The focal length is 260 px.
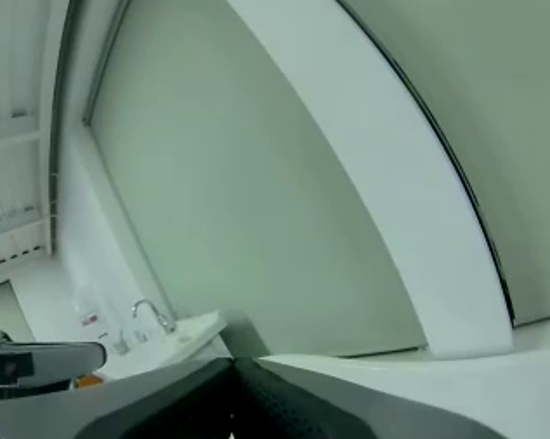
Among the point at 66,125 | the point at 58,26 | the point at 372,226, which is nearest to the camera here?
the point at 372,226

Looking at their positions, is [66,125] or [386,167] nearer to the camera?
[386,167]

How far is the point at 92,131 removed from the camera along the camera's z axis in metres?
1.771

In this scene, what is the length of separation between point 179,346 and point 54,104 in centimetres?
217.8

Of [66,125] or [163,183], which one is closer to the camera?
[163,183]

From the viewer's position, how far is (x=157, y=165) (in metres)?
1.353

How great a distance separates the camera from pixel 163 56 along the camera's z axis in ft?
3.561

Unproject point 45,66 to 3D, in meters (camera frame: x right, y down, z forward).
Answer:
(-1.477, -1.067, 1.220)

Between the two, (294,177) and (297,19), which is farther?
(294,177)

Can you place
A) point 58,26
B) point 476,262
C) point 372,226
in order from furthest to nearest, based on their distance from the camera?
1. point 58,26
2. point 372,226
3. point 476,262

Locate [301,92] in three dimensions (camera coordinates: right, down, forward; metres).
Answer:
(0.072, -0.321, 0.641)

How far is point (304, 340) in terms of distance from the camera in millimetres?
1087

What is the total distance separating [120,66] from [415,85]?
62.12 inches

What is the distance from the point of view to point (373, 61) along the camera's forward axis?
20.66 inches

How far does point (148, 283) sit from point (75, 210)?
1288 mm

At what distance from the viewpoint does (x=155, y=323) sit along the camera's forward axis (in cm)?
152.2

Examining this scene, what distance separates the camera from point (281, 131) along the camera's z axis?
87.8cm

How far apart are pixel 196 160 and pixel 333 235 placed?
70.0cm

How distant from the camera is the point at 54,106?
65.18 inches

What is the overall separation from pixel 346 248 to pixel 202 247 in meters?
0.762

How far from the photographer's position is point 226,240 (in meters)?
1.194

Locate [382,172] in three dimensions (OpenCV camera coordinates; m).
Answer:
(0.248, -0.108, 0.594)

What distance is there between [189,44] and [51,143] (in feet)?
6.730
